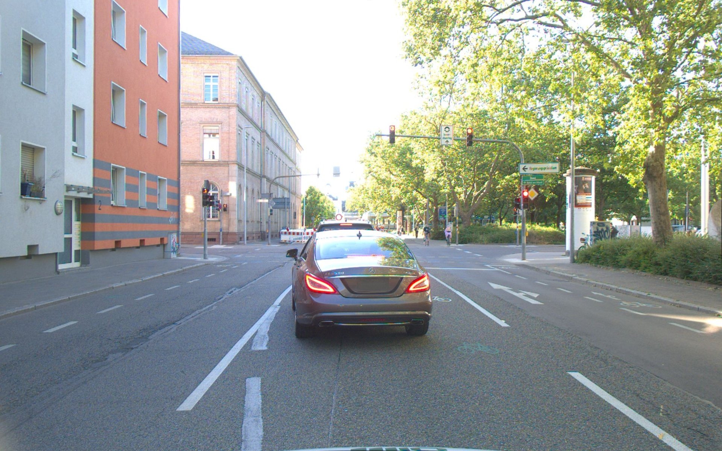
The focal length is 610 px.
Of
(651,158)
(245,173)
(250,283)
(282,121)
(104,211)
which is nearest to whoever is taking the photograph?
(250,283)

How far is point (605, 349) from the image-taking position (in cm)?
776

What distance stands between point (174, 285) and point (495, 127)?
1660 inches

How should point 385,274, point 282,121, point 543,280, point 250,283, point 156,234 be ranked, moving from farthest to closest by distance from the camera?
1. point 282,121
2. point 156,234
3. point 543,280
4. point 250,283
5. point 385,274

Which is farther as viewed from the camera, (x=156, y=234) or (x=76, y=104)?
(x=156, y=234)

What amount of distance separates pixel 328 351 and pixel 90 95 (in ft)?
51.3

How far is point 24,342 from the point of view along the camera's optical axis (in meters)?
8.34

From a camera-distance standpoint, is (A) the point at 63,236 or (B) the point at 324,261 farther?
(A) the point at 63,236

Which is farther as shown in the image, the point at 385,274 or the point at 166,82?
the point at 166,82

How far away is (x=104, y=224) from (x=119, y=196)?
2.14 meters

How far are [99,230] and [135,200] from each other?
3.54 m

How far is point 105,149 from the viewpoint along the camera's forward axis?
67.2ft

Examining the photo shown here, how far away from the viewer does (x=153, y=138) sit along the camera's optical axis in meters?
25.4

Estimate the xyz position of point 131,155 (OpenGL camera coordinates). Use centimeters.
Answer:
(-887, 241, -2291)

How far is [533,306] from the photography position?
1189 centimetres

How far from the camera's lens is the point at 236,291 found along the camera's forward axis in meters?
14.8

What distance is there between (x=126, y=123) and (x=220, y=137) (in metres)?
23.8

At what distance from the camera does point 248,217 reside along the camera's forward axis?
51562 millimetres

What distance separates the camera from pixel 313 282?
7.67 m

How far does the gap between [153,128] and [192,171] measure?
2104 centimetres

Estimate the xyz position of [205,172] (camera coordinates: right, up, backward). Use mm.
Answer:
(-12246, 3591, -46013)

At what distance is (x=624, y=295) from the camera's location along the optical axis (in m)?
14.5

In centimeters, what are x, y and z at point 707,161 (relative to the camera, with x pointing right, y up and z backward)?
(1091, 183, -1944)
